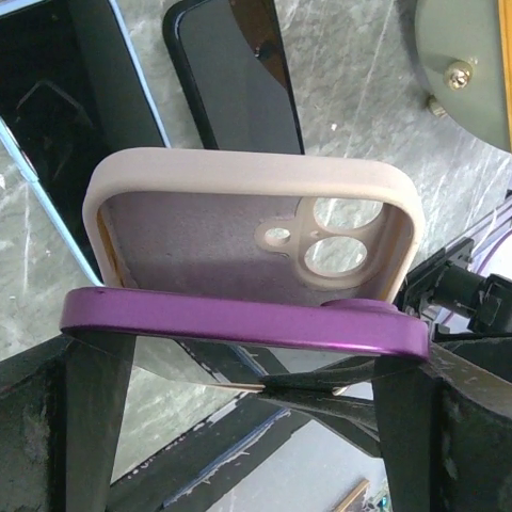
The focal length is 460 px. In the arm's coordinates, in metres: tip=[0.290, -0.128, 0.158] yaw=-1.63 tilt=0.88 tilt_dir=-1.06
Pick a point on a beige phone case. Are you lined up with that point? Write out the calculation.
Beige phone case: at (250, 229)
Where the gripper would land, going straight down: (72, 207)
Gap right in the image: about -0.020 m (measured in the arm's xy plane; from this camera angle, the point appears right of the landing spot)
Gap up in the image: about 0.041 m (measured in the arm's xy plane; from this camera angle, the point appears below the landing spot)
Image right, in the arm's axes = (cos(yaw), sin(yaw)) = (cos(-1.63), sin(-1.63)) = (-0.059, -0.998)
Image up, in the arm's axes = (-sin(yaw), cos(yaw)) = (0.998, -0.059)
Move = gap right * image right + gap up * image up = -0.020 * (-0.059, -0.998) + 0.041 * (0.998, -0.059) = (0.042, 0.018) m
Target = tip + move = (0.290, -0.128) + (0.042, 0.018) = (0.332, -0.110) m
Length of the move = sqrt(0.042^2 + 0.018^2) = 0.046 m
Lined up (within 0.02 m)? 0.046 >= 0.02, so no
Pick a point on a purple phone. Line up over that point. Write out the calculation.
Purple phone: at (243, 322)
Where the gripper would land, going straight down: (72, 207)
Gap right in the image: about -0.037 m (measured in the arm's xy plane; from this camera angle, the point appears right of the landing spot)
Gap up in the image: about 0.031 m (measured in the arm's xy plane; from this camera angle, the point appears below the landing spot)
Image right, in the arm's axes = (cos(yaw), sin(yaw)) = (cos(-1.63), sin(-1.63)) = (-0.059, -0.998)
Image up, in the arm's axes = (-sin(yaw), cos(yaw)) = (0.998, -0.059)
Move = gap right * image right + gap up * image up = -0.037 * (-0.059, -0.998) + 0.031 * (0.998, -0.059) = (0.033, 0.035) m
Target = tip + move = (0.290, -0.128) + (0.033, 0.035) = (0.323, -0.093) m
Length of the move = sqrt(0.033^2 + 0.035^2) = 0.048 m
Already lined up (within 0.02 m)? 0.048 >= 0.02, so no
